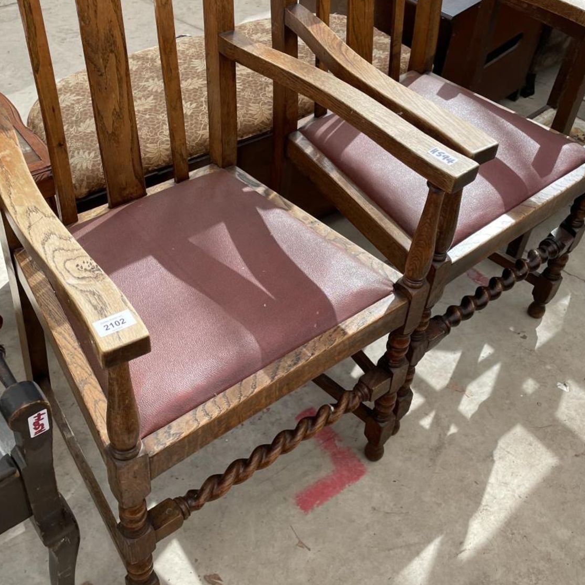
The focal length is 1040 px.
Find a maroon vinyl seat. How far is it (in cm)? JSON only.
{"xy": [219, 286], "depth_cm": 151.8}
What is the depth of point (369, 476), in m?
1.86
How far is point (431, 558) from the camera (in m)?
1.75
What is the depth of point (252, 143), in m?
2.01
